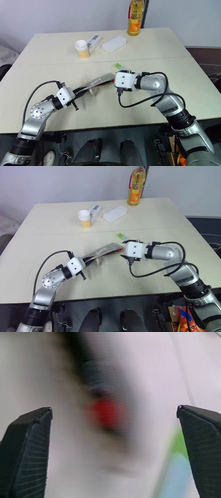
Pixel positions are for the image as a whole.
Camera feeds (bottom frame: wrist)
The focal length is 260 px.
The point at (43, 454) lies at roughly 0.083 m from the camera.
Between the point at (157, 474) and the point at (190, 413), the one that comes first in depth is the point at (190, 413).
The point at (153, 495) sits 0.235 m from the camera.
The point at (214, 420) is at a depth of 0.080 m.
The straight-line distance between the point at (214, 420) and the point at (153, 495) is 0.170 m.
